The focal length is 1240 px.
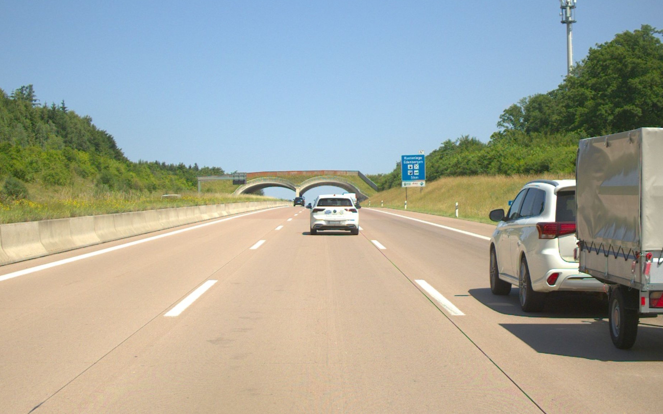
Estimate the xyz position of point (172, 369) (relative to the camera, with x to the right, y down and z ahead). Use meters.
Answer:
(-1.34, 1.36, 10.41)

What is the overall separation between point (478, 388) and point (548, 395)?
0.61 m

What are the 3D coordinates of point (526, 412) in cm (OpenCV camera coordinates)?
(135, 141, 852)

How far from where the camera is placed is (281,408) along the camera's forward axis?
28.2 feet

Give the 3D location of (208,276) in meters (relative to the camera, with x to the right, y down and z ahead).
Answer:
(-2.13, 1.21, 21.46)

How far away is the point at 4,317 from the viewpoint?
575 inches

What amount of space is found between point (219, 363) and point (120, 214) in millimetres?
28350

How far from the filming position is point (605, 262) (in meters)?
13.3

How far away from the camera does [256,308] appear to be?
52.0ft

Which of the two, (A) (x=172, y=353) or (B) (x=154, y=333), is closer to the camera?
(A) (x=172, y=353)

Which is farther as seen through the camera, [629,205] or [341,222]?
[341,222]

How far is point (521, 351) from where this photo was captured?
11.7 meters

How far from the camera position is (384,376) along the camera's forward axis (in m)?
10.1

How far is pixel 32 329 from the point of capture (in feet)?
44.1

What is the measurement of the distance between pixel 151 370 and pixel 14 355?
161cm

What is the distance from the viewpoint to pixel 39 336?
12703mm

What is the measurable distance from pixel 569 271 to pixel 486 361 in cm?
285

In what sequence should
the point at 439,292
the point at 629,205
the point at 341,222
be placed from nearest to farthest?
the point at 629,205 < the point at 439,292 < the point at 341,222

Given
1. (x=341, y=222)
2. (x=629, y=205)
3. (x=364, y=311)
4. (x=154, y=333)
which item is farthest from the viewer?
(x=341, y=222)

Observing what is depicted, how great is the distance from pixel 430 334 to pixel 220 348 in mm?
2387

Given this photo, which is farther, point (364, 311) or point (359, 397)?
point (364, 311)

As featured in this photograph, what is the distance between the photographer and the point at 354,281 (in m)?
20.4

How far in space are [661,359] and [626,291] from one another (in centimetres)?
266
